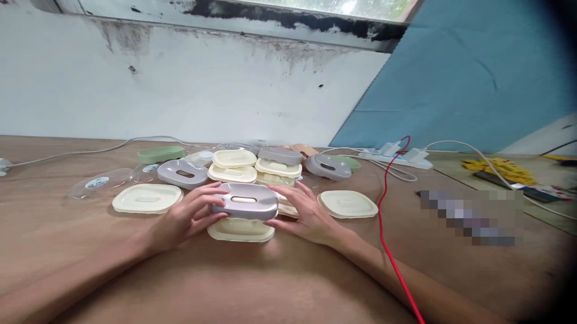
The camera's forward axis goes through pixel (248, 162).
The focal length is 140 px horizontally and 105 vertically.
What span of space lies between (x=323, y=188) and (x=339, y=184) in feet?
0.205

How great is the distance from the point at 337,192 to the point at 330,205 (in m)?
0.058

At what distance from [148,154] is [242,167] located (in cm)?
28.8

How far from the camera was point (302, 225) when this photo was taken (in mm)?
242

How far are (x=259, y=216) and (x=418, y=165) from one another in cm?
72.1

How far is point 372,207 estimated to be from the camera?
0.355 metres

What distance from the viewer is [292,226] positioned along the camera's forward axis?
24.0cm

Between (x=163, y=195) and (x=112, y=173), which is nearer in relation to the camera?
(x=163, y=195)

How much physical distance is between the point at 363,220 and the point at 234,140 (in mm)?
513

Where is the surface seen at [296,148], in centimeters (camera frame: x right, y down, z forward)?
(17.2, -6.9, 51.6)

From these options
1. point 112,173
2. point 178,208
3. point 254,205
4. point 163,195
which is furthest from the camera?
point 112,173

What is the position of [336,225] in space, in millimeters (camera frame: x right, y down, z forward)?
(153, 146, 252)

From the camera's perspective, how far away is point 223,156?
42.4 centimetres

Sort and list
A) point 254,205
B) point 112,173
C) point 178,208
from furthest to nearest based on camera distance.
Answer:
point 112,173 > point 254,205 > point 178,208

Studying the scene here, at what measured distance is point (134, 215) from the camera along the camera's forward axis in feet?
1.004

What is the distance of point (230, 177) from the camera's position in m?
0.382

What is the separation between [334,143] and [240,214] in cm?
61.4

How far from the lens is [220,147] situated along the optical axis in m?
0.501

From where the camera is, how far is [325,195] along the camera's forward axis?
0.369 m

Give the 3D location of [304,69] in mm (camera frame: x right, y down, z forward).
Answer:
(167, -368, 428)

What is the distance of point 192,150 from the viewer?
1.660 ft

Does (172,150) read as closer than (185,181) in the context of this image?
No

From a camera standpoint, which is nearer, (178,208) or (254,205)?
(178,208)
